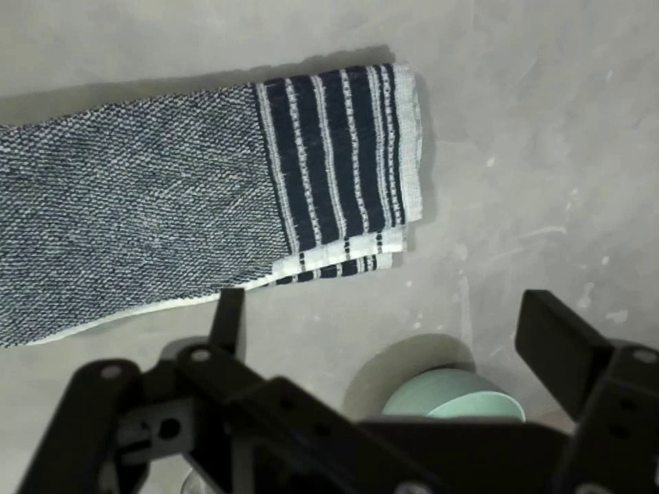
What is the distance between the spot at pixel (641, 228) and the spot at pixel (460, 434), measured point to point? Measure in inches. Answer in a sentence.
The spot at pixel (460, 434) lies at a distance from the spot at pixel (641, 228) of about 22.1 inches.
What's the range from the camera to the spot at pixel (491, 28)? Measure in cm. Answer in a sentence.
The estimated depth of the spot at pixel (491, 28) from the camera is 39.5 centimetres.
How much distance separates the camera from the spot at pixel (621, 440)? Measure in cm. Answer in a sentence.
In this image, the depth of the spot at pixel (621, 440) is roughly 8.5 centimetres.
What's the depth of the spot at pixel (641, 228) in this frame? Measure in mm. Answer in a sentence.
The depth of the spot at pixel (641, 228) is 562 millimetres.
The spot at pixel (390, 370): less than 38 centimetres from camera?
No.
